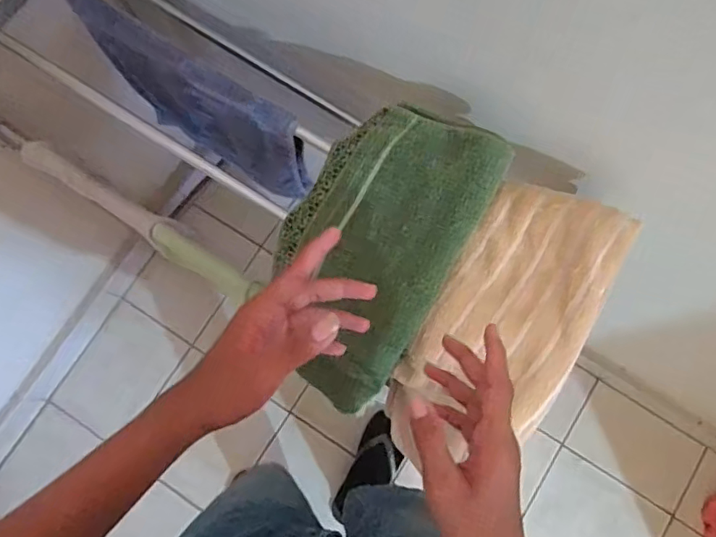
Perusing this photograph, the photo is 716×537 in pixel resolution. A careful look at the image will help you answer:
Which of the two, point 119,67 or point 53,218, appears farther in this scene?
point 53,218

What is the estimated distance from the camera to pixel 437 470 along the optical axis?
388 millimetres

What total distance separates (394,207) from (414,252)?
0.176ft

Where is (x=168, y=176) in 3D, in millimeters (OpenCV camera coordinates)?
(-444, -217, 1328)

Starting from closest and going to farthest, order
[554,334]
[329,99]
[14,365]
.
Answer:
1. [554,334]
2. [329,99]
3. [14,365]

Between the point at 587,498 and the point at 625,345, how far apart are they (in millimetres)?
377

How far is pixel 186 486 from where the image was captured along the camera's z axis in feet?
4.18

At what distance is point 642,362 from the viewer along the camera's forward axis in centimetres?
120.9

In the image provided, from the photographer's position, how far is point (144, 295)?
1.46m

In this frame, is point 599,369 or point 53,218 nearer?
point 53,218

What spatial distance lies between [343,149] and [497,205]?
0.18 metres

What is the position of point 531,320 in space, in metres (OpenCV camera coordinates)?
(0.176, 0.053, 0.565)

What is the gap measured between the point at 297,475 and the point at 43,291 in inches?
27.13

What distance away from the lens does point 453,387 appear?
45.2cm

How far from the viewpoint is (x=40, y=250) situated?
3.547ft

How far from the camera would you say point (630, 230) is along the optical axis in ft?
1.87

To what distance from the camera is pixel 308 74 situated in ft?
3.01

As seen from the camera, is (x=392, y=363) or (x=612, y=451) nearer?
(x=392, y=363)

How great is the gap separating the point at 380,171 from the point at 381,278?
0.384 feet

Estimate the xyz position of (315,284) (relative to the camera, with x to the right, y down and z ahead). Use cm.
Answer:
(-3.2, 1.2, 42.8)

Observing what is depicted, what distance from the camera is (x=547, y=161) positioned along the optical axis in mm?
704

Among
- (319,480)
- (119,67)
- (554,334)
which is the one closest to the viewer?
(554,334)

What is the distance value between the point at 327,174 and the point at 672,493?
1.21 m
